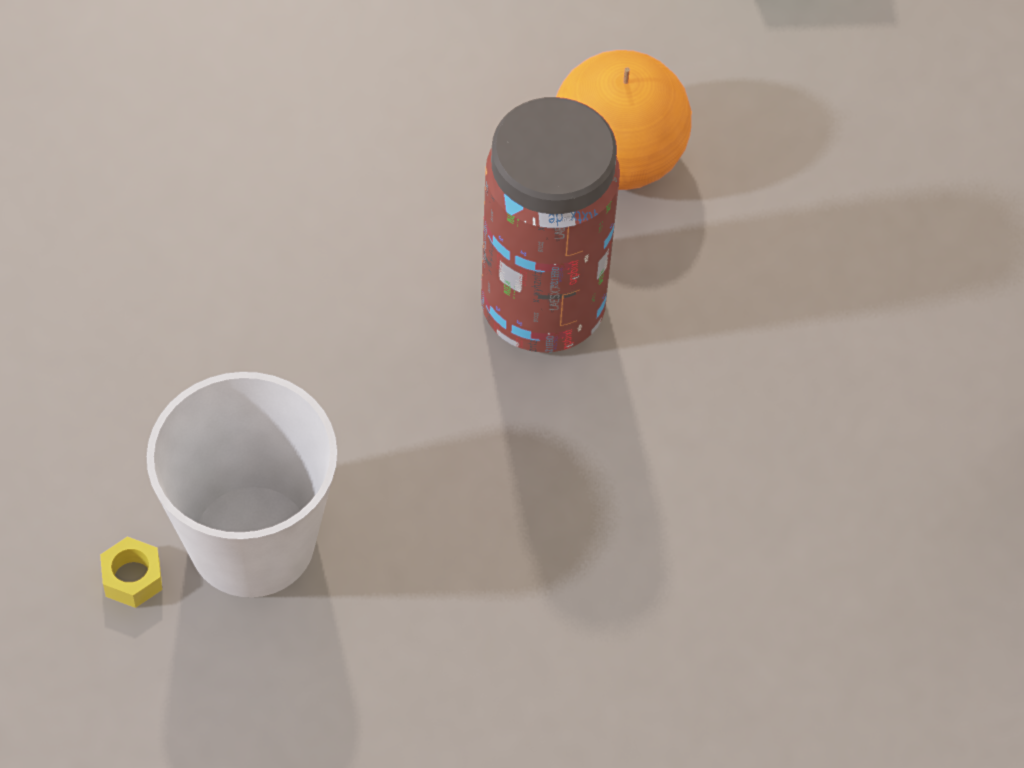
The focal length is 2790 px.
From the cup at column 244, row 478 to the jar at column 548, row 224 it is 0.6 ft.
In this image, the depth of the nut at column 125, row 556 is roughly 4.1 ft.
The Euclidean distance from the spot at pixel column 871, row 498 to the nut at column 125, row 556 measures 1.1 ft.
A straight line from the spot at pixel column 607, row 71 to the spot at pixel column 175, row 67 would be 0.7 ft long.
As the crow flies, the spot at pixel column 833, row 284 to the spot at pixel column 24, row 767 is 1.5 ft.
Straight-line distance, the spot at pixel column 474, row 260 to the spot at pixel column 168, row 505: 0.8 ft.
